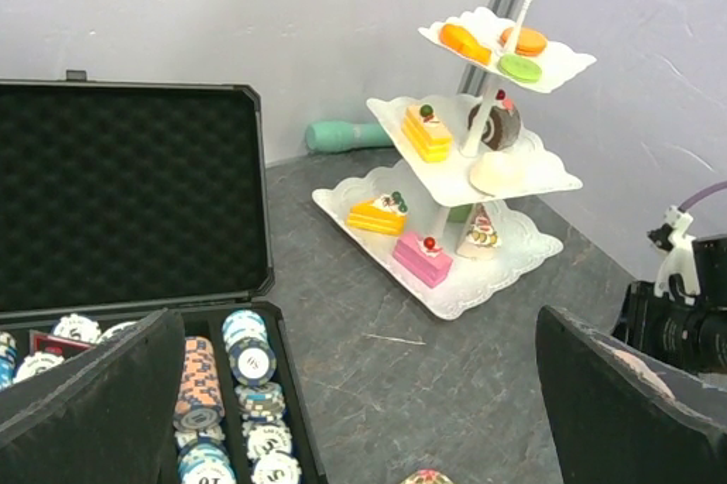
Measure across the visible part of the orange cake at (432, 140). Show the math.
True size: about 7.1 cm
Edges: (408, 107), (445, 159)
Size in pixels = sqrt((445 - 408)^2 + (159 - 107)^2) = 64 px
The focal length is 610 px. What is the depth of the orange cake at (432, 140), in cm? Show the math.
Depth = focal length * true size / size in pixels = 610 * 7.1 / 64 = 67.7 cm
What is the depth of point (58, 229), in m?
0.548
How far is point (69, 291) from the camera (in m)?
0.542
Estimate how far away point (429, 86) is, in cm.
96.5
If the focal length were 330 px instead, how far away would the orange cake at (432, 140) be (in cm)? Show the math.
Depth = focal length * true size / size in pixels = 330 * 7.1 / 64 = 36.6 cm
